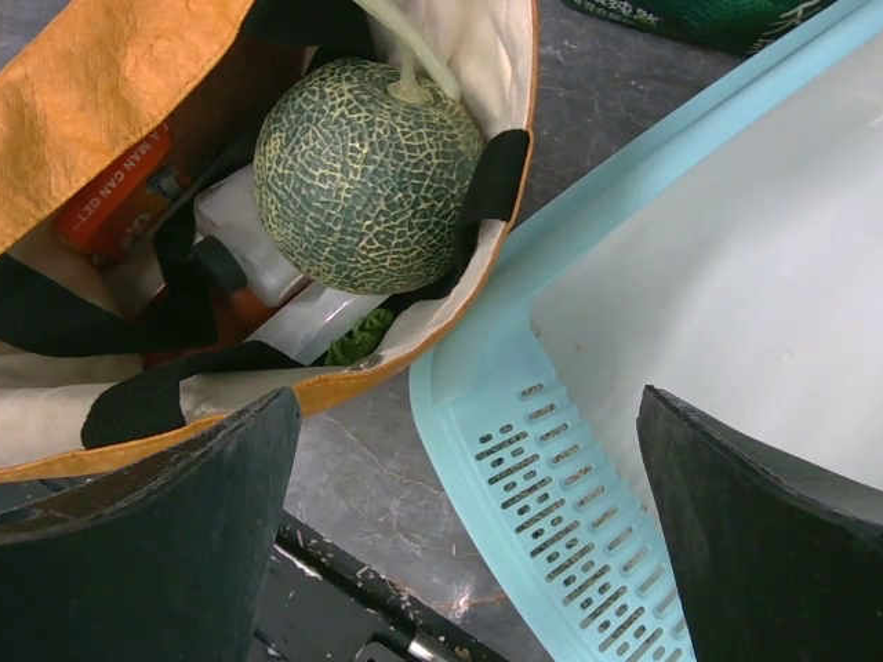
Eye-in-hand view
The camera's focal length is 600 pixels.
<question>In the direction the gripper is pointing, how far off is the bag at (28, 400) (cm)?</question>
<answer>approximately 4.1 centimeters</answer>
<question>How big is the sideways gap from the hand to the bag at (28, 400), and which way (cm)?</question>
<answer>left by 16.6 centimeters</answer>
